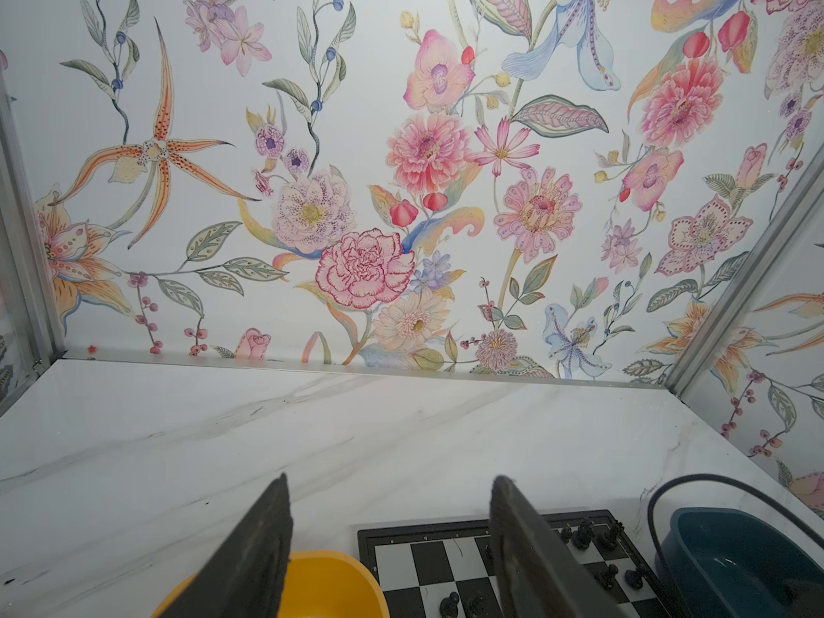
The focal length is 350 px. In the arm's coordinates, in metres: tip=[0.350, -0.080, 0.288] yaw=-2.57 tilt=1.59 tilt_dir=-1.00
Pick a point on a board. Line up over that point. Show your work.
Board: pixel (429, 561)
Spot straight below the gripper: below the image
Error right in the image ~ 0.096 m
Error up in the image ~ 0.139 m
Image right, in the arm's axes = (cos(yaw), sin(yaw)) = (cos(-2.57), sin(-2.57)) = (-0.841, -0.541)
Image up, in the arm's axes = (-sin(yaw), cos(yaw)) = (0.541, -0.841)
Move = error right * image right + error up * image up = 0.096 * (-0.841, -0.541) + 0.139 * (0.541, -0.841) = (-0.006, -0.169) m
New position = tip + move = (0.350, -0.080) + (-0.006, -0.169) = (0.344, -0.249) m
Length of the move = sqrt((-0.006)**2 + (-0.169)**2) = 0.169 m
Lined up before moving (within 0.02 m)? 0.169 >= 0.02, so no
